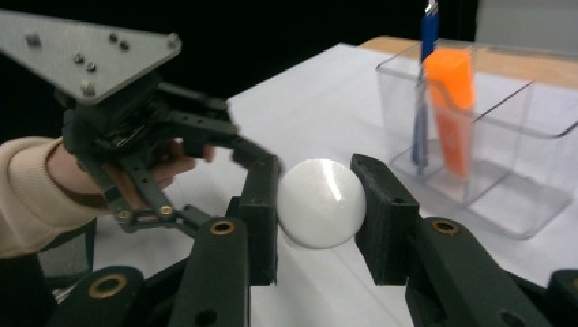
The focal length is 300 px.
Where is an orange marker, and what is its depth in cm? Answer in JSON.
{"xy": [449, 61], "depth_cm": 19.0}
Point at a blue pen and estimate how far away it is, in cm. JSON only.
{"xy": [430, 19], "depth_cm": 23.6}
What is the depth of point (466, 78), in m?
0.188
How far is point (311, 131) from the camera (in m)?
0.380
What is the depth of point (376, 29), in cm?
120.7
